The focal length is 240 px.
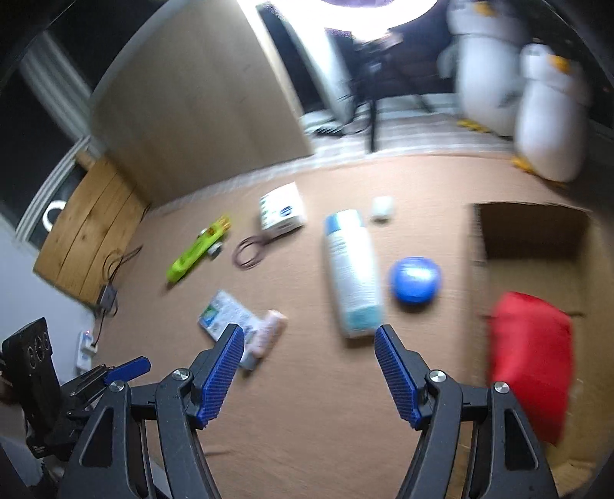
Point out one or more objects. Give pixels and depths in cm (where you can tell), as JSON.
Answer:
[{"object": "white-and-teal tube", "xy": [353, 273], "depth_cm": 23.3}, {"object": "red cushion", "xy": [532, 365]}, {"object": "blue round tin", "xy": [415, 286], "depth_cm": 21.3}, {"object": "open cardboard box", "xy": [537, 234]}]

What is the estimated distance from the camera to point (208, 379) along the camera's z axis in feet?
0.238

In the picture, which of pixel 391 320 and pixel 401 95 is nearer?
pixel 391 320

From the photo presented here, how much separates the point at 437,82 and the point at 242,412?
2.185 ft

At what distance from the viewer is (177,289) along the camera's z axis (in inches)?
14.95

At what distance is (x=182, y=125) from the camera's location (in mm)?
402

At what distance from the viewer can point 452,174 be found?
272 mm

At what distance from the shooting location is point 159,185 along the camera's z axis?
1.851ft

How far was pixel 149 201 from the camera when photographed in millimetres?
638

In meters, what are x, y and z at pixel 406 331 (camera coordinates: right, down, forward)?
(0.095, 0.063, 0.208)

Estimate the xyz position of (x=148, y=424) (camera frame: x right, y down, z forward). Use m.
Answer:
(-0.268, 0.265, 0.261)

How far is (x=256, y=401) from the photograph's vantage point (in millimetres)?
229

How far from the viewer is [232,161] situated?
46.4 centimetres

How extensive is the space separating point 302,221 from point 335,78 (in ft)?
1.033

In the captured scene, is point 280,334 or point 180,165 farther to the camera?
point 180,165

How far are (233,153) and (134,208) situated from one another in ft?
1.577

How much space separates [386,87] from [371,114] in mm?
164

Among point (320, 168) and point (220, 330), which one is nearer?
point (220, 330)
